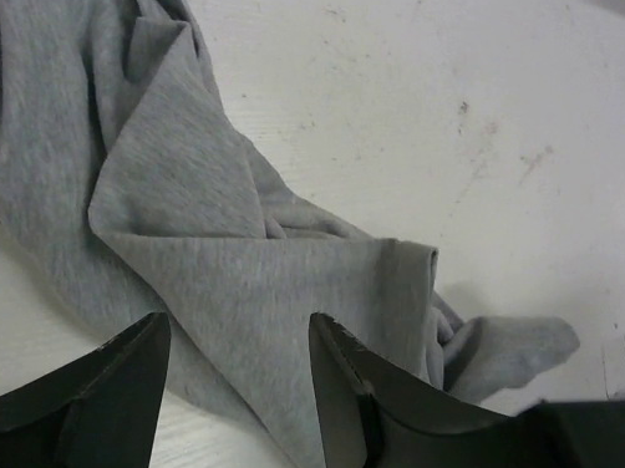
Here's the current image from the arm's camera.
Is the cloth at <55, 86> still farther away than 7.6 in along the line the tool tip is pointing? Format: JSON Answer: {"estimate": false}
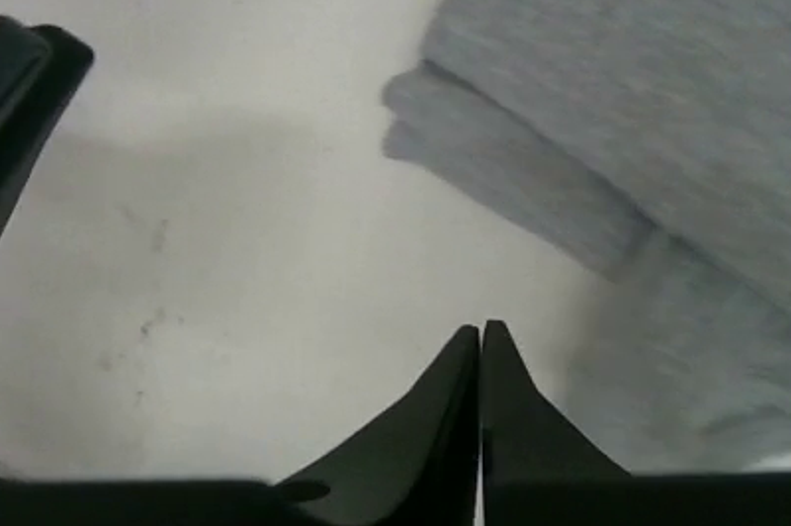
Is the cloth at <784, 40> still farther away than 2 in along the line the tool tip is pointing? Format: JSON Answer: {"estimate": true}
